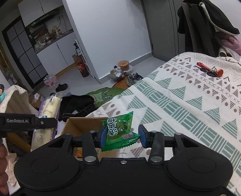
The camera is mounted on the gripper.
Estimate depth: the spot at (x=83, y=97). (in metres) 1.099 m
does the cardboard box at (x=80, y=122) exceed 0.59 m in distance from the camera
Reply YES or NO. NO
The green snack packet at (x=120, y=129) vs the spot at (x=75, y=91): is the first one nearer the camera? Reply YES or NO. YES
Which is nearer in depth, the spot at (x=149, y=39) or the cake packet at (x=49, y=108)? The cake packet at (x=49, y=108)
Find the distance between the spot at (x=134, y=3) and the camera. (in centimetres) 105.9 cm
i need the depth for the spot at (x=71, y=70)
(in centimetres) 214.9 cm
